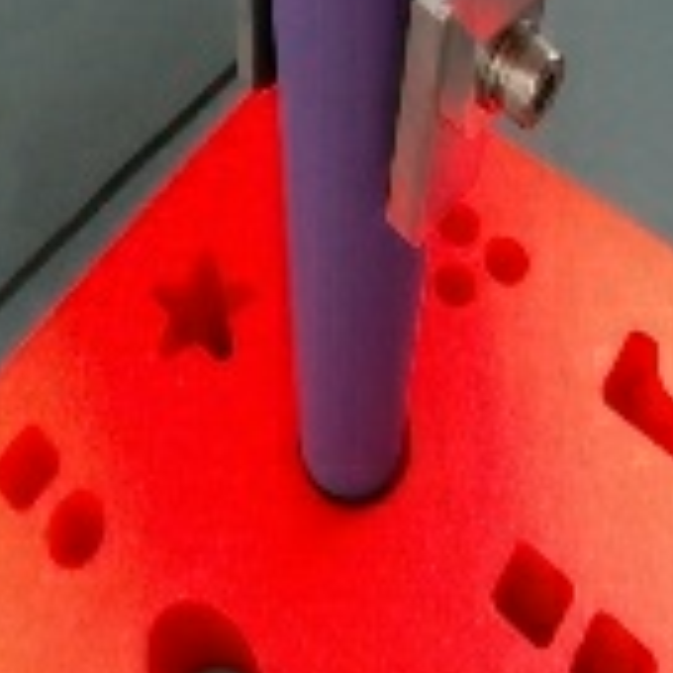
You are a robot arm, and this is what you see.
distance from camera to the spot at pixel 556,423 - 25 centimetres
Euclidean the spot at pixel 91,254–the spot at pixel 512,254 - 18 centimetres
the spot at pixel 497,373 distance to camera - 26 centimetres
